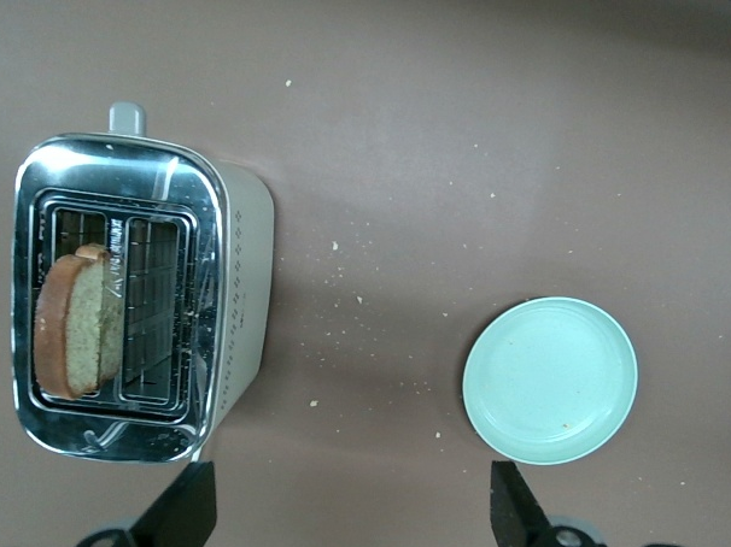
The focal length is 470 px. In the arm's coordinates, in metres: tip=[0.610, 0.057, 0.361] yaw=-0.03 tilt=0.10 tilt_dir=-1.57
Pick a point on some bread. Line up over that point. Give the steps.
Bread: pixel (79, 318)
Going straight down, the gripper lands at: (373, 289)
Offset right in the picture: about -0.191 m
Offset up in the picture: about 0.022 m (measured parallel to the ground, though from here the point appears below the landing spot)
Picture right, in the arm's axes = (cos(yaw), sin(yaw)) = (cos(-0.03), sin(-0.03)) = (1.000, -0.030)
Picture up, in the arm's axes = (-sin(yaw), cos(yaw)) = (0.030, 1.000)
Move = offset right * picture right + offset up * picture up = -0.191 * (1.000, -0.030) + 0.022 * (0.030, 1.000) = (-0.190, 0.028) m
Goal = tip + move = (0.610, 0.057) + (-0.190, 0.028) = (0.420, 0.085) m
Length of the move = sqrt((-0.190)^2 + 0.028^2) = 0.192 m
Lined up before the move (within 0.02 m)? 0.192 >= 0.02, so no
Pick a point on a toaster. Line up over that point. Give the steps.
Toaster: pixel (182, 219)
Going straight down, the gripper lands at: (373, 289)
Offset right in the picture: about -0.131 m
Offset up in the picture: about 0.085 m
Picture right, in the arm's axes = (cos(yaw), sin(yaw)) = (cos(-0.03), sin(-0.03)) = (1.000, -0.030)
Picture up, in the arm's axes = (-sin(yaw), cos(yaw)) = (0.030, 1.000)
Move = offset right * picture right + offset up * picture up = -0.131 * (1.000, -0.030) + 0.085 * (0.030, 1.000) = (-0.128, 0.089) m
Goal = tip + move = (0.610, 0.057) + (-0.128, 0.089) = (0.482, 0.146) m
Length of the move = sqrt((-0.128)^2 + 0.089^2) = 0.156 m
Lined up before the move (within 0.02 m)? 0.156 >= 0.02, so no
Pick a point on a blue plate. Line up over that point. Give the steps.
Blue plate: pixel (550, 378)
Going straight down, the gripper lands at: (373, 289)
Offset right in the picture: about 0.203 m
Offset up in the picture: about -0.107 m
Picture right, in the arm's axes = (cos(yaw), sin(yaw)) = (cos(-0.03), sin(-0.03)) = (1.000, -0.030)
Picture up, in the arm's axes = (-sin(yaw), cos(yaw)) = (0.030, 1.000)
Move = offset right * picture right + offset up * picture up = 0.203 * (1.000, -0.030) + (-0.107) * (0.030, 1.000) = (0.200, -0.113) m
Goal = tip + move = (0.610, 0.057) + (0.200, -0.113) = (0.810, -0.056) m
Length of the move = sqrt(0.200^2 + (-0.113)^2) = 0.230 m
Lined up before the move (within 0.02 m)? 0.230 >= 0.02, so no
